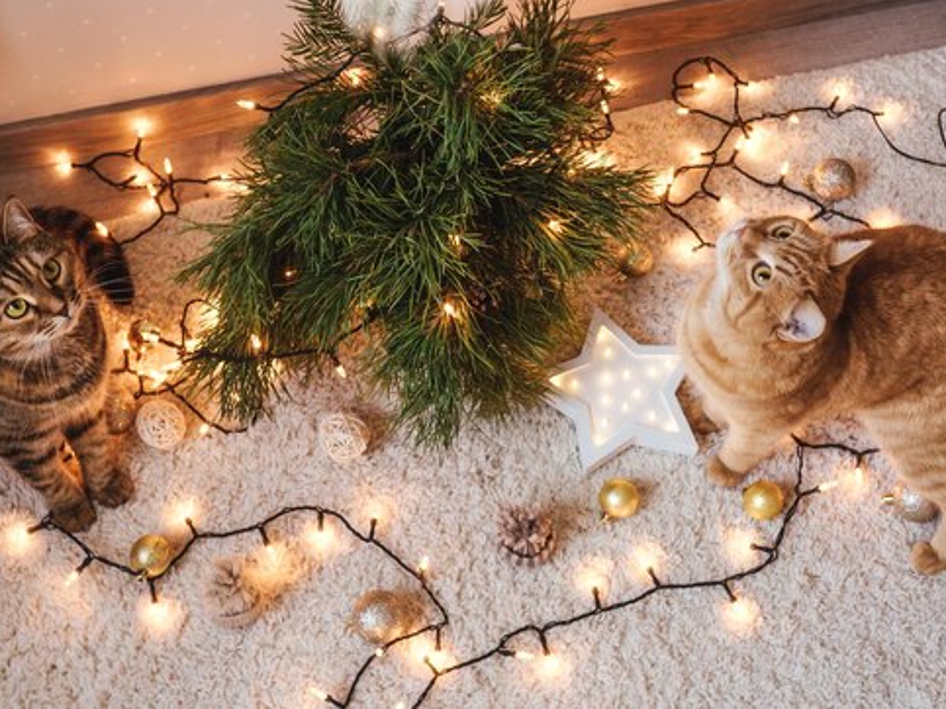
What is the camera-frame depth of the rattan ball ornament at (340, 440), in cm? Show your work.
Edge pixels: (318, 437), (371, 437)
Real span across the line of sight ≈ 7.7 cm
Span in pixels = 371 - 318 = 53 px
Focal length ≈ 920 px
Distance = focal length * real span / span in pixels = 920 * 7.7 / 53 = 133.7 cm
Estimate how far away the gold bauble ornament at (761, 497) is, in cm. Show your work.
Edge pixels: (742, 500), (785, 500)
Real span across the line of sight ≈ 6.1 cm
Span in pixels = 785 - 742 = 43 px
Distance = focal length * real span / span in pixels = 920 * 6.1 / 43 = 130.5 cm
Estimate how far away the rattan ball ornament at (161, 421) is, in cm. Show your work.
Edge pixels: (134, 425), (187, 425)
Real span across the line of sight ≈ 7.8 cm
Span in pixels = 187 - 134 = 53 px
Distance = focal length * real span / span in pixels = 920 * 7.8 / 53 = 135.4 cm
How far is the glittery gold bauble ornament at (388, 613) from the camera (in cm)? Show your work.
Edge pixels: (352, 617), (424, 617)
Real span across the line of sight ≈ 9.7 cm
Span in pixels = 424 - 352 = 72 px
Distance = focal length * real span / span in pixels = 920 * 9.7 / 72 = 123.9 cm
